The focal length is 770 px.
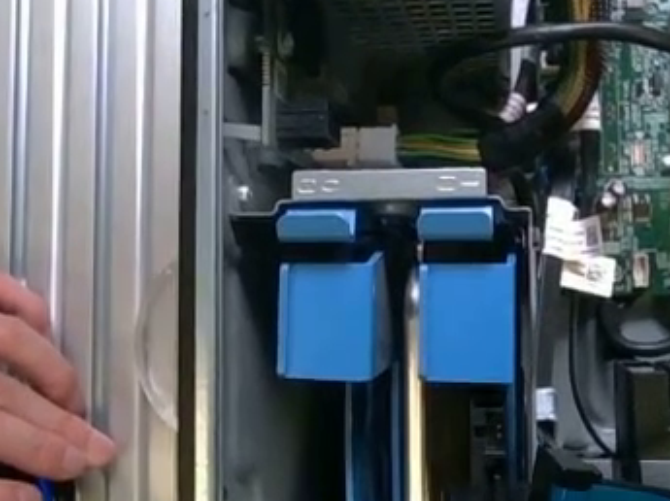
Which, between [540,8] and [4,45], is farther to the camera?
[4,45]

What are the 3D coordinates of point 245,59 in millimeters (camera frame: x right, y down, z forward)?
(-21, -46, 187)

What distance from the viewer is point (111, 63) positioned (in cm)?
37.2

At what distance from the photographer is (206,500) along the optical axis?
0.167m

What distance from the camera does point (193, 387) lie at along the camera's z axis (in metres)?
0.169

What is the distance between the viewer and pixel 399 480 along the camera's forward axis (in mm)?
184

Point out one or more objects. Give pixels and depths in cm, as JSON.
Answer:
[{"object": "disk", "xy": [469, 309], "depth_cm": 16.8}, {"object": "ribbed panel", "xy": [14, 37], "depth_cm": 38.4}]

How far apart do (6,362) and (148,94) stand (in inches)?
5.20

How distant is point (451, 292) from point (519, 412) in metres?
0.032

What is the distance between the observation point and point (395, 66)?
10.68 inches

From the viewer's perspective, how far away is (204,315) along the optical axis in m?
0.169

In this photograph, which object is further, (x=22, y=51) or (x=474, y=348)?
(x=22, y=51)

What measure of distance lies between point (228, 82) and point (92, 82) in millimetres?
221

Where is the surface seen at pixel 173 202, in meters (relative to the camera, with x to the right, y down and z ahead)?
(-0.073, -0.022, 0.363)

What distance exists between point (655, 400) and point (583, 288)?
4.2 cm

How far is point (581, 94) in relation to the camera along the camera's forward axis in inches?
9.00

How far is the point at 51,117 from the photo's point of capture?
37.8 cm

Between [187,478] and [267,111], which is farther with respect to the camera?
[267,111]
